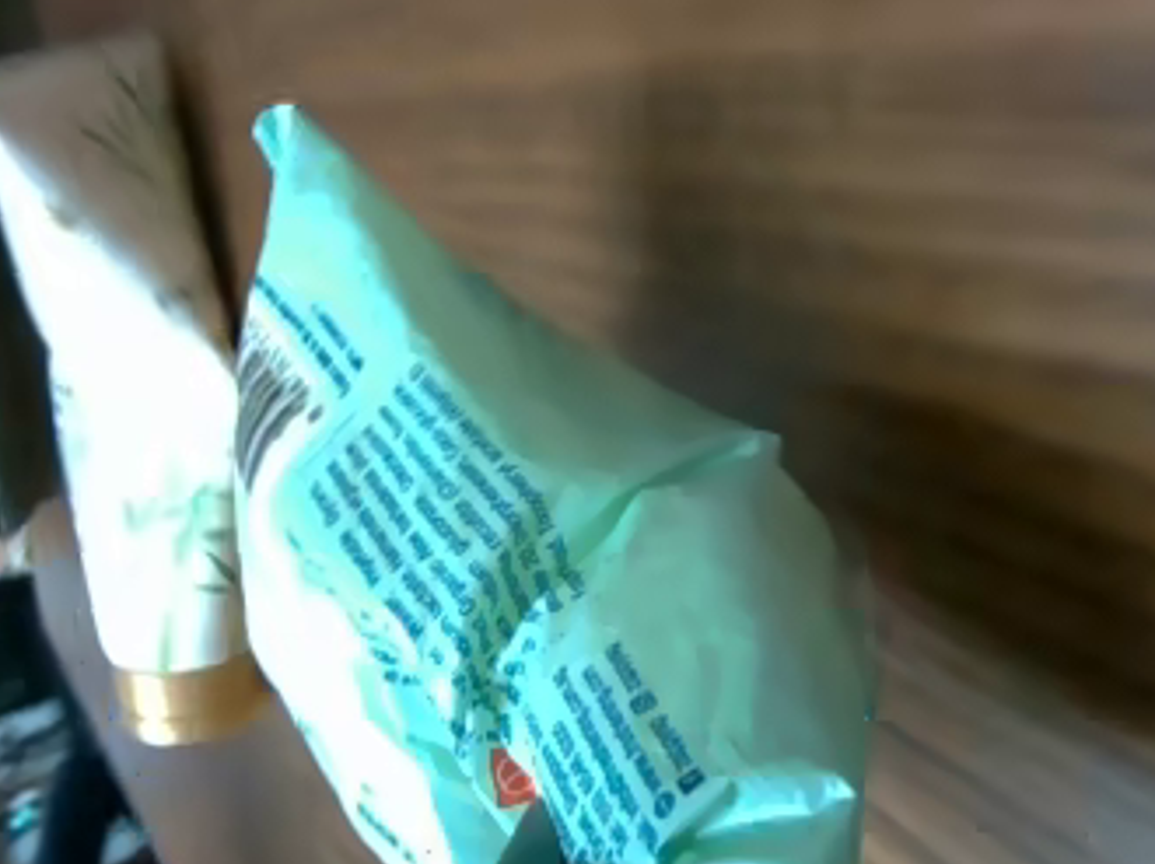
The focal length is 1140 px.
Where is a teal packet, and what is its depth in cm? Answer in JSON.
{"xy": [551, 610], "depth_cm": 8.8}
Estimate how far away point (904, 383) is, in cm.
13.4
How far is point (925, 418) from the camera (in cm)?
13.2
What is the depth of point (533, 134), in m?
0.185
